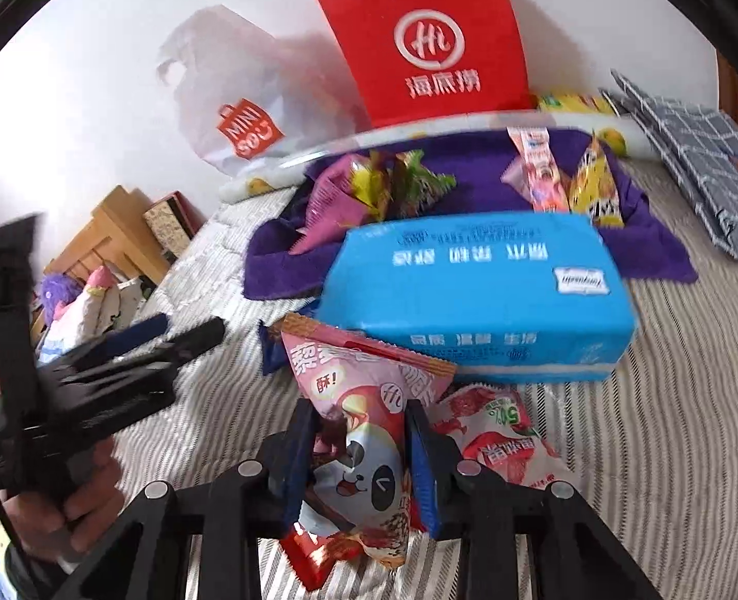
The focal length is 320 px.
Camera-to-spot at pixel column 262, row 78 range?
33.4 cm.
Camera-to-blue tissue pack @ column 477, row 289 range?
13.5 cm.
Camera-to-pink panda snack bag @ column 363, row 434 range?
8.9 cm.
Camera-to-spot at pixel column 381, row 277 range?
15.8 cm.
